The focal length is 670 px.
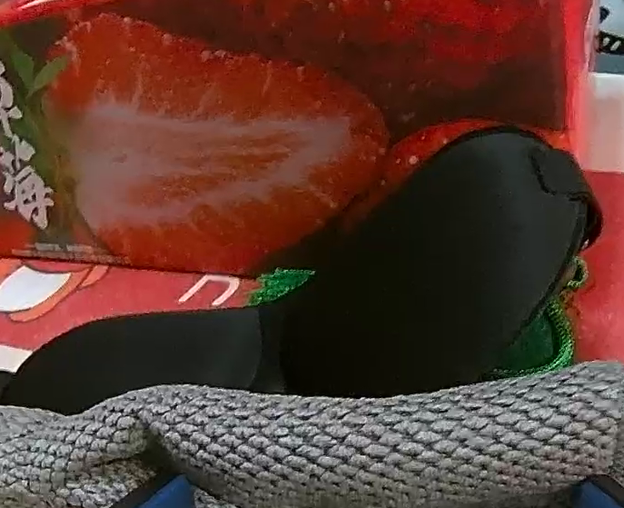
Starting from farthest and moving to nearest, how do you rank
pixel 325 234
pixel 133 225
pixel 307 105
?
pixel 133 225, pixel 325 234, pixel 307 105

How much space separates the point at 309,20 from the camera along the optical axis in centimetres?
20.8

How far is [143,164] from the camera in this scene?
27.2 centimetres

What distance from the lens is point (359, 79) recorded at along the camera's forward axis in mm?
213

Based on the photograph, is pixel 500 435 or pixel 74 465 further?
pixel 74 465

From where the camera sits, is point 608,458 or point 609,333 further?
point 609,333

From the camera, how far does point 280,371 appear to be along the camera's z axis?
8.46 inches

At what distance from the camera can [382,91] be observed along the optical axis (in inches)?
8.33

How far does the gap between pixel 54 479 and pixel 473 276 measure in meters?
0.112

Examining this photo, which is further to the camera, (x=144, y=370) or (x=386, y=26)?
(x=144, y=370)

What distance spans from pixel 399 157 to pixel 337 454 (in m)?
0.123

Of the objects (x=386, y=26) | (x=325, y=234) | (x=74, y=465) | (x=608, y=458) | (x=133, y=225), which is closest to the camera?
(x=608, y=458)

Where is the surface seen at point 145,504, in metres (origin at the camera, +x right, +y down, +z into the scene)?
(-0.030, 0.043, 0.112)

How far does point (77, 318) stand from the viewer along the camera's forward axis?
0.942ft

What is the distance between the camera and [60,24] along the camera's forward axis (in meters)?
0.248

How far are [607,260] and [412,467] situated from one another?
0.541 ft

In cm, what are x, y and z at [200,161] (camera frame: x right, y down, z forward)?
(-4.3, -3.6, 25.9)

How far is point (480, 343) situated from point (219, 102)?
136 millimetres

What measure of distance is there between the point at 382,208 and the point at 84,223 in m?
0.170

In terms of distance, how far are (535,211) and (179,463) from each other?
103 mm

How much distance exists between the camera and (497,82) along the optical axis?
0.636 feet

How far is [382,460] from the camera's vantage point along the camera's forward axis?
0.123 metres

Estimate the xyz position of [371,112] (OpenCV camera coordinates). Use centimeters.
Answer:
(1.9, -4.6, 21.8)
